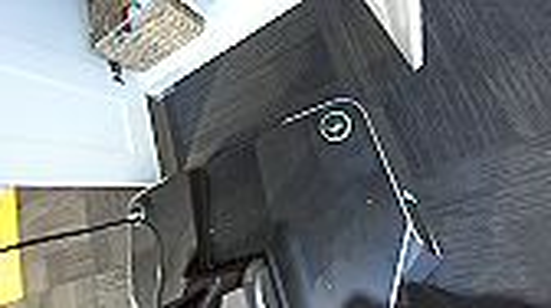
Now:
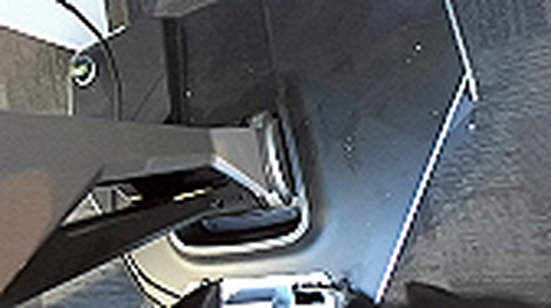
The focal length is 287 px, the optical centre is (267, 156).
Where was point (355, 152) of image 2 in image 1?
[334, 289]
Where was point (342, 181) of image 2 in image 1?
out of view
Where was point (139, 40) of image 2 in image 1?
[174, 191]
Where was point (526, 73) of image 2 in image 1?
[506, 178]
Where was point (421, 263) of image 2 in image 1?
out of view
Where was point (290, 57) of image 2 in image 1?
[278, 207]
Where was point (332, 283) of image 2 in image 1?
out of view
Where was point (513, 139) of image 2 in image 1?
[509, 240]
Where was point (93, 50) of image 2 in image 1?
[144, 199]
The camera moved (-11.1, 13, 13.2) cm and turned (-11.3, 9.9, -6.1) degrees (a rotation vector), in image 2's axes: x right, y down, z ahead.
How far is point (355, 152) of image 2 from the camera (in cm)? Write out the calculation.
Match in image 1: (334, 289)
Lens distortion: small
Without the rotation = (334, 289) rotated by (11.3, -9.9, 6.1) degrees = (270, 226)
Disparity in x = 270 - 355 = -85 px
Pixels from centre = 270 - 267 = 3 px
Depth = (focal length * move right - pixels from centre * move ahead) / disparity = (287 * (-11.1) - 3 * 13.2) / (-85) = (-3185.7 - 39.6) / (-85) = -3225.3 / (-85) = 37.9 cm
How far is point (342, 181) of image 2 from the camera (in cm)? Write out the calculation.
Match in image 1: out of view, so can't triangulate
Depth by eye ≈ 38.1 cm
